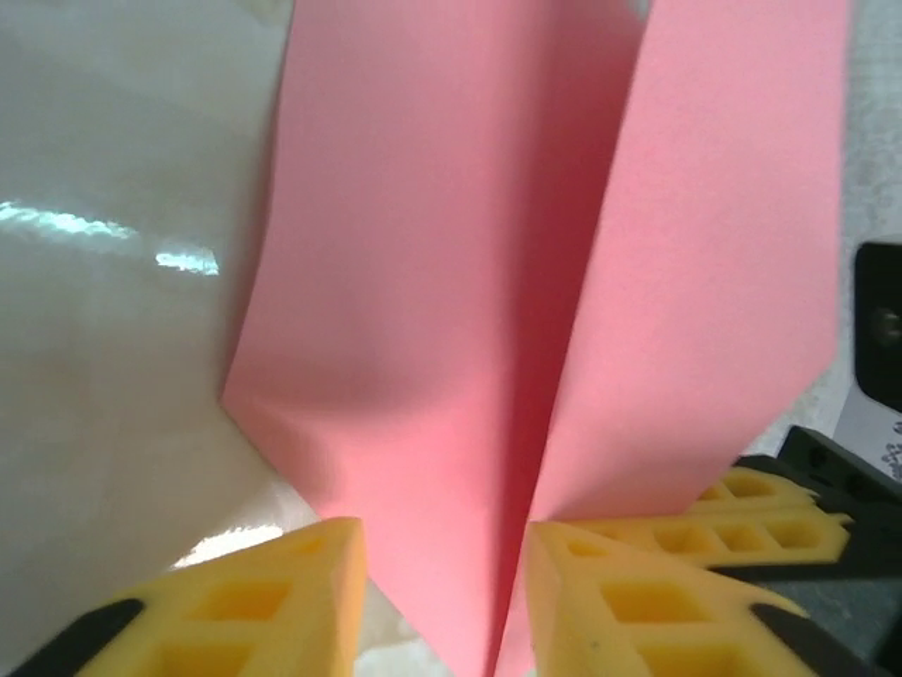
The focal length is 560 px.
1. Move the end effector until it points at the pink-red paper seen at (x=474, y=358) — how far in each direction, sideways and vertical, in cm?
right: 0.6 and up: 1.8
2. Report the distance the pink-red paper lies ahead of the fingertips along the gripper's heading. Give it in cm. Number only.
3.3
